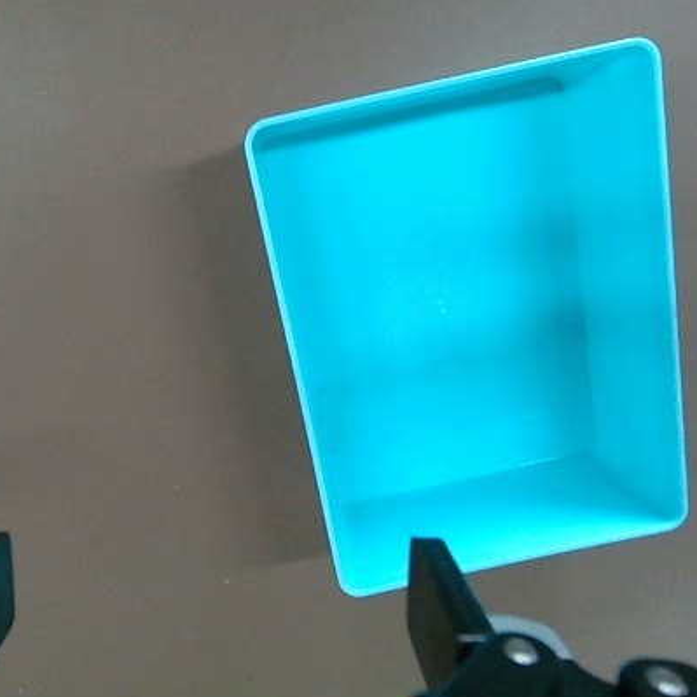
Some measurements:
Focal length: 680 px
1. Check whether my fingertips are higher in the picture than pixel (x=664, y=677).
Yes
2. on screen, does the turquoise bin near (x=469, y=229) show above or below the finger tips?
Above
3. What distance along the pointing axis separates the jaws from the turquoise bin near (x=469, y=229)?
Approximately 0.344 m
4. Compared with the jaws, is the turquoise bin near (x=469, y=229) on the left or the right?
Right
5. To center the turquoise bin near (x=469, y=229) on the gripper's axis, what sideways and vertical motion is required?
0.168 m right, 0.077 m up
